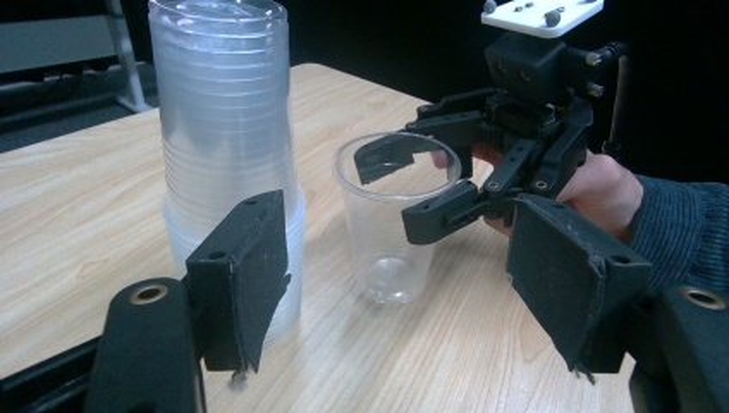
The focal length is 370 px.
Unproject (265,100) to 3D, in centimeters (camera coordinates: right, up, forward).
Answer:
(-3.9, 4.2, 14.8)

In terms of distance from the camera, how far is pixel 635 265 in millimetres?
68

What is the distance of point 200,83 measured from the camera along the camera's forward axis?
13.5cm

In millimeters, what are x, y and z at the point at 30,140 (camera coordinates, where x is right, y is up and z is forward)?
(-1227, 245, 1360)

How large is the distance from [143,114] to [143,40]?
6.408ft

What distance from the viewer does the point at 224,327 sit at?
0.07 meters

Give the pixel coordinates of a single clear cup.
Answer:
[391,233]

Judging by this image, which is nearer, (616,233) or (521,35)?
(521,35)

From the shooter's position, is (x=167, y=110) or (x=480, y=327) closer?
(x=167, y=110)

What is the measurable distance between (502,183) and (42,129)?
1.82 meters

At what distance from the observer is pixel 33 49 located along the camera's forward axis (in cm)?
129.6

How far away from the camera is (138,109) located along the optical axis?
5.206 feet

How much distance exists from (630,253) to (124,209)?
348 mm

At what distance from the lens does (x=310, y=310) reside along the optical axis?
25.6cm

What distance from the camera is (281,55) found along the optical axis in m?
0.15

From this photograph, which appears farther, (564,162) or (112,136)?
(112,136)

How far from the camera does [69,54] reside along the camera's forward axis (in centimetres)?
137.9

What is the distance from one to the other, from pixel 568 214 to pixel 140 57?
2.45 meters
